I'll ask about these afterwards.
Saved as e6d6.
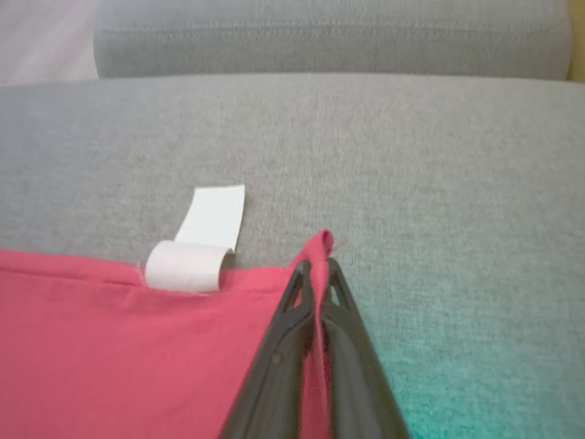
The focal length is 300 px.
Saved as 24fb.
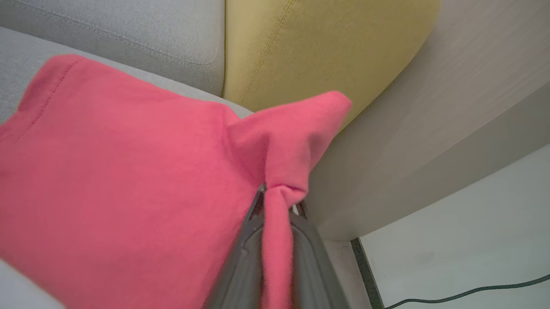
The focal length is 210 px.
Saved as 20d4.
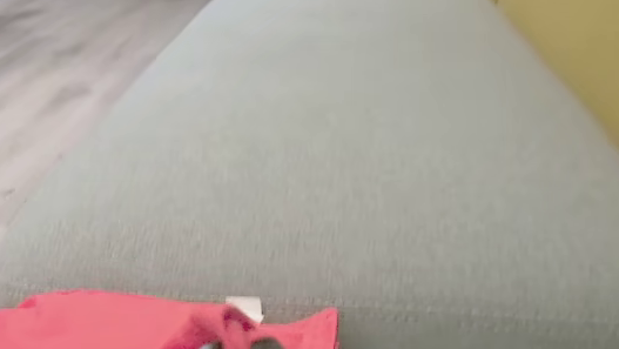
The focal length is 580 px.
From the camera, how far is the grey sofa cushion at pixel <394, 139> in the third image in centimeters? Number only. 53.4
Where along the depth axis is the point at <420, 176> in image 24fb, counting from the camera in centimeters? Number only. 43.0
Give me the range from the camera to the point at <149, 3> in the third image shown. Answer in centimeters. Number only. 295.6
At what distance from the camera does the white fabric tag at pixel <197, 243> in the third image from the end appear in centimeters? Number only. 12.9
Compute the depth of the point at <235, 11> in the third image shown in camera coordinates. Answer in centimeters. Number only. 103.3
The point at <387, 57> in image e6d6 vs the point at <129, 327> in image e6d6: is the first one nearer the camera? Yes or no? no
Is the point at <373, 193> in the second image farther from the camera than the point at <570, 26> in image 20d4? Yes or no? no
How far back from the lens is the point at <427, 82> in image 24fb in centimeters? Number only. 40.8
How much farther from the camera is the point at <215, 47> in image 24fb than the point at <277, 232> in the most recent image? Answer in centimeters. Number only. 6.5
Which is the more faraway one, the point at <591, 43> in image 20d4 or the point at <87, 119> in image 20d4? point at <87, 119> in image 20d4
